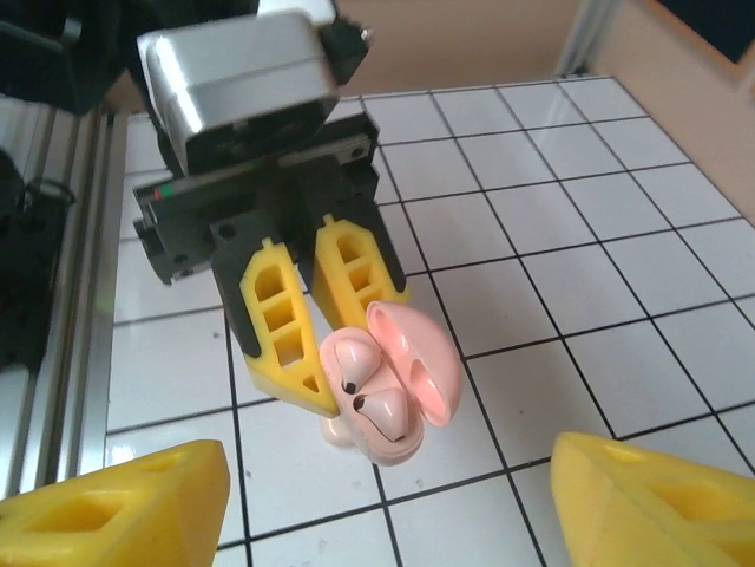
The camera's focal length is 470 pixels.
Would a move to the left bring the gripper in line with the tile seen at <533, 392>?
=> No
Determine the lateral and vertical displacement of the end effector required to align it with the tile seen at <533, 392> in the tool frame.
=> 0.133 meters right and 0.189 meters down
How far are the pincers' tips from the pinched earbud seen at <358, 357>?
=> About 0.062 meters
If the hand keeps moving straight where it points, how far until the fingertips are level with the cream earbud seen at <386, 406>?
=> About 0.044 meters
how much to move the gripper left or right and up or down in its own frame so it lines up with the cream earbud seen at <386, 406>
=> 0.001 meters right and 0.025 meters down
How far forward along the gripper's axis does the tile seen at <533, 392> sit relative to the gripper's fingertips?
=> About 0.254 meters
